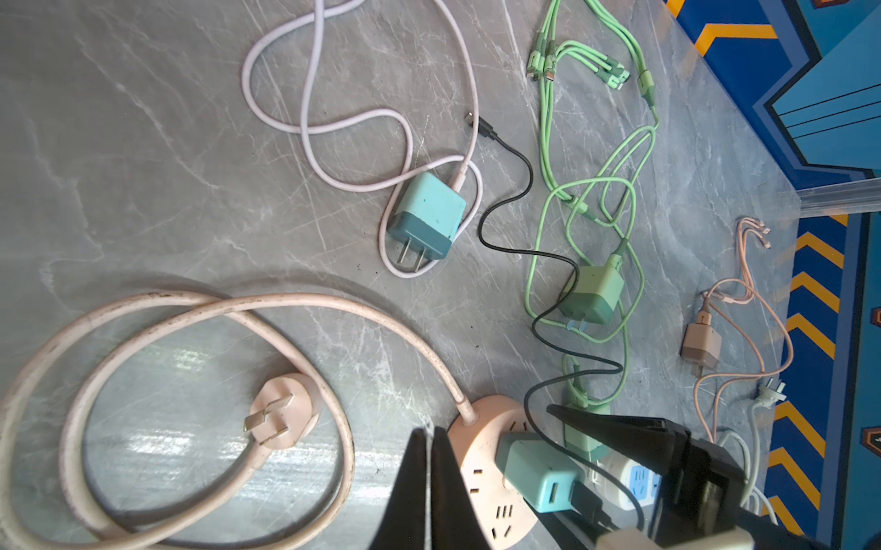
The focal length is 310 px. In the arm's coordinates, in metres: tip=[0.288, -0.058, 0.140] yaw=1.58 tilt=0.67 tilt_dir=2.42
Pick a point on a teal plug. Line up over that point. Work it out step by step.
Teal plug: at (429, 211)
Spot straight below the gripper: (342, 351)
Error right in the image: about 0.051 m
Error up in the image: about 0.089 m
Image right, in the arm's axes = (cos(yaw), sin(yaw)) = (cos(1.58), sin(1.58)) = (-0.009, 1.000)
Image up, in the arm's axes = (-sin(yaw), cos(yaw)) = (-1.000, -0.009)
Move = error right * image right + error up * image up = 0.051 * (-0.009, 1.000) + 0.089 * (-1.000, -0.009) = (-0.089, 0.050) m
Goal = tip + move = (0.288, -0.058) + (-0.089, 0.050) = (0.199, -0.008) m
Length of the move = sqrt((-0.089)^2 + 0.050^2) = 0.102 m
Lined up before moving (within 0.02 m)? 0.102 >= 0.02, so no
